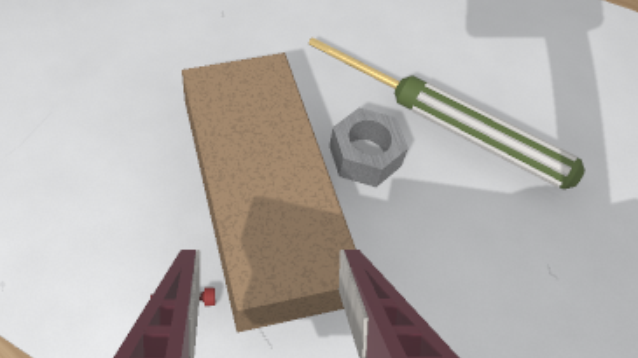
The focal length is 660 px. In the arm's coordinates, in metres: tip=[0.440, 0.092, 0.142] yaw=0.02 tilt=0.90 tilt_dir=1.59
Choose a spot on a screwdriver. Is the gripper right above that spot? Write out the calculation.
Screwdriver: at (476, 124)
Where the gripper would land, going straight down: (261, 341)
Offset right in the picture ~ 0.086 m
Offset up in the picture ~ 0.080 m
Picture right, in the arm's axes = (cos(yaw), sin(yaw)) = (cos(0.02), sin(0.02)) = (1.000, 0.020)
Picture up, in the arm's axes = (-sin(yaw), cos(yaw)) = (-0.020, 1.000)
Move = offset right * picture right + offset up * picture up = 0.086 * (1.000, 0.020) + 0.080 * (-0.020, 1.000) = (0.084, 0.082) m
Target = tip + move = (0.440, 0.092) + (0.084, 0.082) = (0.524, 0.174) m
Length of the move = sqrt(0.084**2 + 0.082**2) = 0.117 m
Lined up (within 0.02 m)? 0.117 >= 0.02, so no
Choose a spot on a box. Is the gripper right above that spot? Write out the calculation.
Box: at (266, 191)
Where the gripper would land, going straight down: (261, 341)
Offset right in the picture ~ 0.002 m
Offset up in the picture ~ 0.045 m
Picture right, in the arm's axes = (cos(yaw), sin(yaw)) = (cos(0.02), sin(0.02)) = (1.000, 0.020)
Picture up, in the arm's axes = (-sin(yaw), cos(yaw)) = (-0.020, 1.000)
Move = offset right * picture right + offset up * picture up = 0.002 * (1.000, 0.020) + 0.045 * (-0.020, 1.000) = (0.001, 0.045) m
Target = tip + move = (0.440, 0.092) + (0.001, 0.045) = (0.441, 0.137) m
Length of the move = sqrt(0.001**2 + 0.045**2) = 0.045 m
Lined up (within 0.02 m)? 0.045 >= 0.02, so no
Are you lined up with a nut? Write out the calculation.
Nut: at (374, 133)
Where the gripper would land, going straight down: (261, 341)
Offset right in the picture ~ 0.048 m
Offset up in the picture ~ 0.081 m
Picture right, in the arm's axes = (cos(yaw), sin(yaw)) = (cos(0.02), sin(0.02)) = (1.000, 0.020)
Picture up, in the arm's axes = (-sin(yaw), cos(yaw)) = (-0.020, 1.000)
Move = offset right * picture right + offset up * picture up = 0.048 * (1.000, 0.020) + 0.081 * (-0.020, 1.000) = (0.046, 0.082) m
Target = tip + move = (0.440, 0.092) + (0.046, 0.082) = (0.486, 0.174) m
Length of the move = sqrt(0.046**2 + 0.082**2) = 0.094 m
Lined up (within 0.02 m)? 0.094 >= 0.02, so no
